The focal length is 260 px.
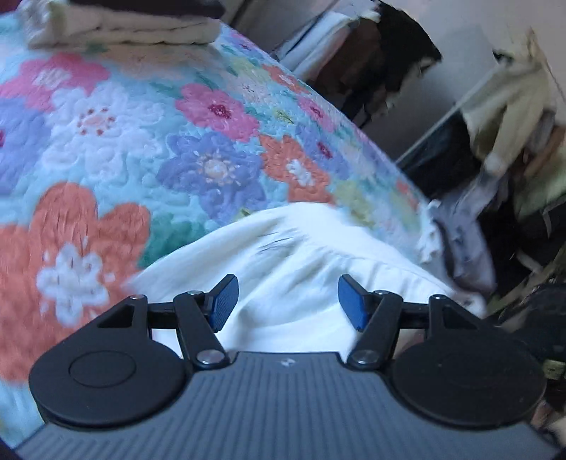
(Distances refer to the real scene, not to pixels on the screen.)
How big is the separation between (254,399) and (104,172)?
25.7 cm

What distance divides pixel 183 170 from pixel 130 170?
0.065 metres

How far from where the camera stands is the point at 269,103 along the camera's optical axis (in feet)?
1.865

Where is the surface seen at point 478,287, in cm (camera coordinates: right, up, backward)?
(49.2, -16.8, -52.8)

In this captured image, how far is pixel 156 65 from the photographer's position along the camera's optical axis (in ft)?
1.250

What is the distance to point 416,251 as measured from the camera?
0.607 m

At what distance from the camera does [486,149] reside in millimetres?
933

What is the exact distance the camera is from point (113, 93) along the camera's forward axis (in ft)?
0.919

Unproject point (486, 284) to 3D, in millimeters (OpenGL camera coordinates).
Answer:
(524, -163, -530)

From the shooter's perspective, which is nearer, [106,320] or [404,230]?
[106,320]

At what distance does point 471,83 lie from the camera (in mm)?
1086

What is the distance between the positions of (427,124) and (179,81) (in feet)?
4.435

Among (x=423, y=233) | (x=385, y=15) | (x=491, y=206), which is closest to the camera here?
(x=423, y=233)

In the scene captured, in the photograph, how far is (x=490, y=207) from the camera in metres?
1.190

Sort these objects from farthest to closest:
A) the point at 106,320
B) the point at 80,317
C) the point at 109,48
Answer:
the point at 109,48
the point at 80,317
the point at 106,320

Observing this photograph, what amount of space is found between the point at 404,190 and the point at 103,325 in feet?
3.140

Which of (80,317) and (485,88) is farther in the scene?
(485,88)

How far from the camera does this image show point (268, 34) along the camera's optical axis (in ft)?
4.122

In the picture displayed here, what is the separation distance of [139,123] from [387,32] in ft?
3.790

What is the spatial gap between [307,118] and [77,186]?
23.04 inches

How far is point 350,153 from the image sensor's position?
0.719m

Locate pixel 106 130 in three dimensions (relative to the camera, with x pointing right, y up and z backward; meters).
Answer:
(-0.209, 0.107, -0.244)

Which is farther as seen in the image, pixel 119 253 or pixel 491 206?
pixel 491 206
